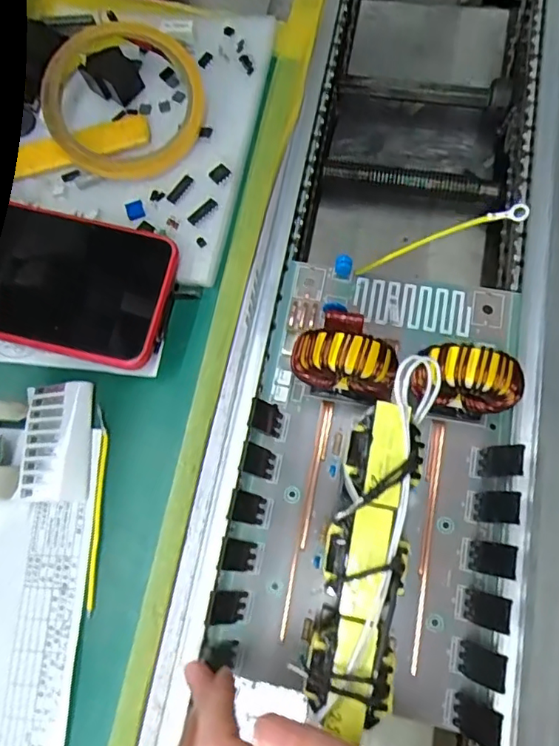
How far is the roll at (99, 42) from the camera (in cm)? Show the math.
Endpoints: (40, 100), (206, 100)
Real span: about 9.8 cm
Span in the image = 206 - 40 = 166 px
Focal length: about 550 px
Depth = focal length * real span / span in the image = 550 * 9.8 / 166 = 32.5 cm
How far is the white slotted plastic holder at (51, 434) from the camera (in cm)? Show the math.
Endpoints: (59, 383), (51, 502)
Real span: about 6.3 cm
Span in the image = sqrt((59 - 51)^2 + (502 - 383)^2) = 119 px
Depth = focal length * real span / span in the image = 550 * 6.3 / 119 = 29.1 cm
